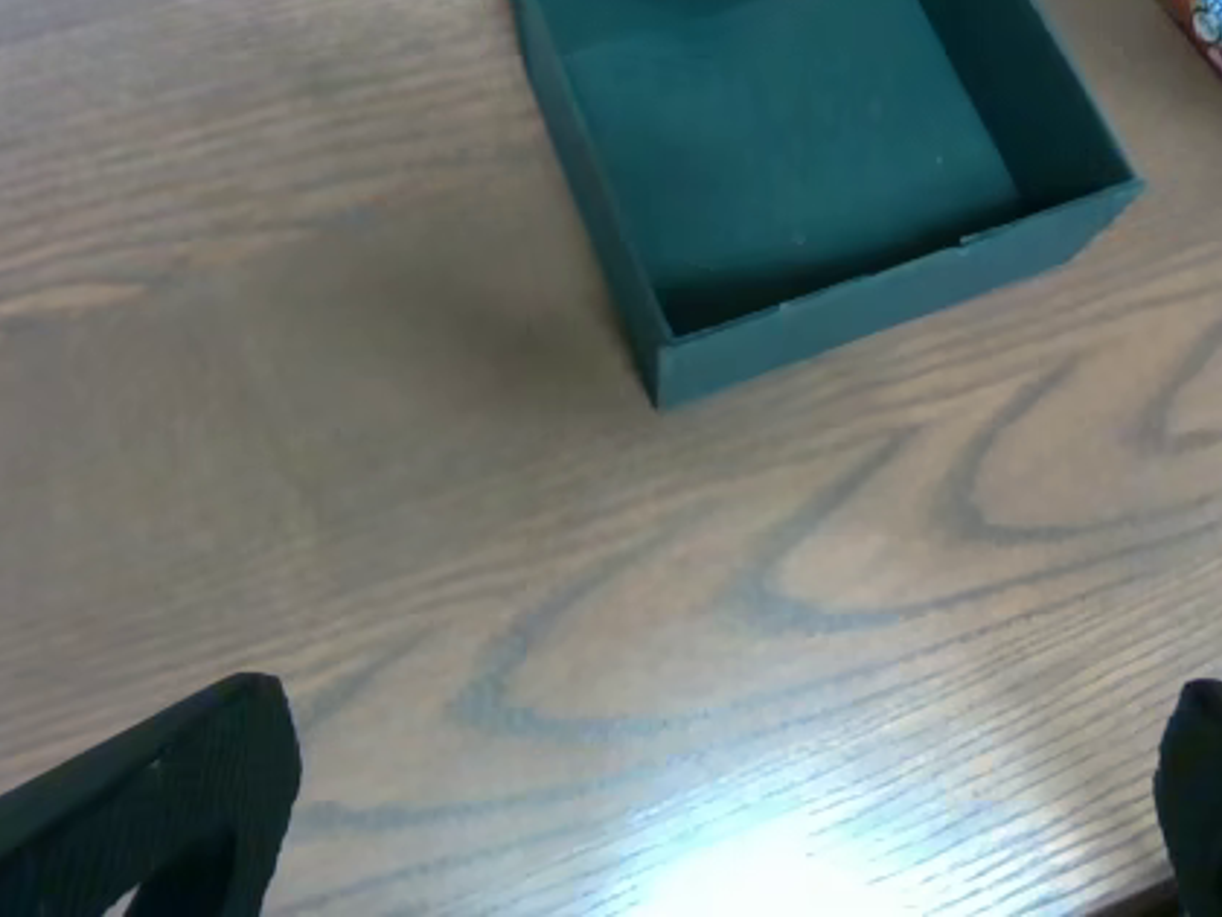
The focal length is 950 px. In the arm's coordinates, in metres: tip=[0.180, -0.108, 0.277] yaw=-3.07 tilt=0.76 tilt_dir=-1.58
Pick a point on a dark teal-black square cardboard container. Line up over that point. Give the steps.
Dark teal-black square cardboard container: pixel (845, 161)
Where the gripper would land: (655, 700)
Error right in the image ≈ 0.081 m
Error up in the image ≈ 0.243 m
Image right, in the arm's axes = (cos(yaw), sin(yaw)) = (cos(-3.07), sin(-3.07)) = (-0.997, -0.072)
Image up, in the arm's axes = (-sin(yaw), cos(yaw)) = (0.072, -0.997)
Move = error right × image right + error up × image up = 0.081 × (-0.997, -0.072) + 0.243 × (0.072, -0.997) = (-0.063, -0.248) m
Target = tip + move = (0.180, -0.108) + (-0.063, -0.248) = (0.117, -0.356) m
Distance to move = √((-0.063)² + (-0.248)²) = 0.256 m
Already lined up (within 0.02 m)? 0.256 ≥ 0.02, so no
